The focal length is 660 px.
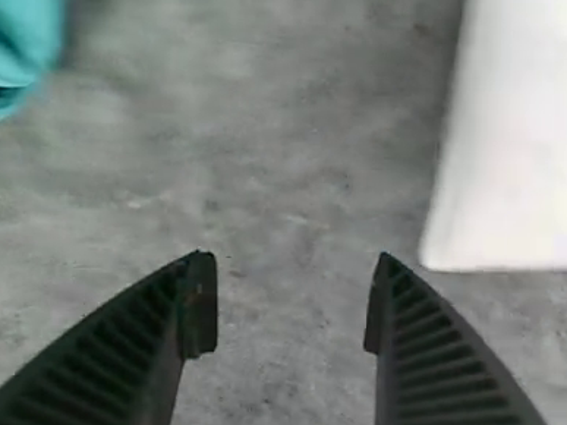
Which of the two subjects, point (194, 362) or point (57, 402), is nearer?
point (57, 402)

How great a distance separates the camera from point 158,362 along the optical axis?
10.4 cm

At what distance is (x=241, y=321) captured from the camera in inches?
7.47

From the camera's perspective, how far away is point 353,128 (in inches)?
6.70

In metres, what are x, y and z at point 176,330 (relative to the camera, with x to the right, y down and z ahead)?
(-0.018, 0.020, 0.115)

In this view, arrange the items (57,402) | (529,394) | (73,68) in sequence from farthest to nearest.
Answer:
(529,394) > (73,68) > (57,402)

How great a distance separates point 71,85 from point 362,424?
5.11 inches

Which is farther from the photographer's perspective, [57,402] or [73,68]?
[73,68]

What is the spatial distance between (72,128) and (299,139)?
5.8 cm

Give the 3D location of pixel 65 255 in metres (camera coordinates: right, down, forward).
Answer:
(-0.058, 0.012, 0.177)

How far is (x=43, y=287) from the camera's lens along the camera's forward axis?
180 millimetres

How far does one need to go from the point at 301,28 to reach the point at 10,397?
0.106m

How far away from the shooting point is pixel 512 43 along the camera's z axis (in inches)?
6.30

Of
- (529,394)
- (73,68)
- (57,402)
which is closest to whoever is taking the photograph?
(57,402)

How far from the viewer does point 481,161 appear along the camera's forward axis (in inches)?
6.72

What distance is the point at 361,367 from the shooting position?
0.199m

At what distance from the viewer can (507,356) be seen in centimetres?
20.2

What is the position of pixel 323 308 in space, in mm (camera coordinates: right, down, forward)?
(11, 27, 190)

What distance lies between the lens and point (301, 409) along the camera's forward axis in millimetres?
203

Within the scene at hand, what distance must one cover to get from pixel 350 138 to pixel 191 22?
0.050 m

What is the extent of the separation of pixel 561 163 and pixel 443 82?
36 mm

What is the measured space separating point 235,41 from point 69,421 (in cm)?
10.0

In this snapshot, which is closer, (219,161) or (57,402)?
(57,402)
